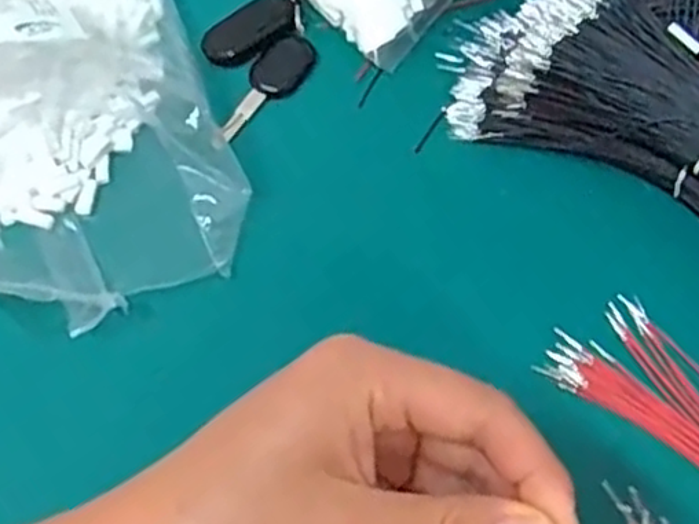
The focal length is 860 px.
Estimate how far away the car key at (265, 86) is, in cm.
47.5
